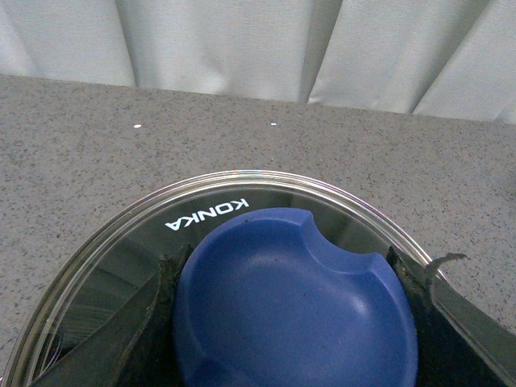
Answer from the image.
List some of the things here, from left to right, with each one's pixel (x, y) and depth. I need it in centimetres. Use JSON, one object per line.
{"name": "black round induction cooker", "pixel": [232, 278], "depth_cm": 8.3}
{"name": "white curtain", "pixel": [443, 58], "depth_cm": 32.3}

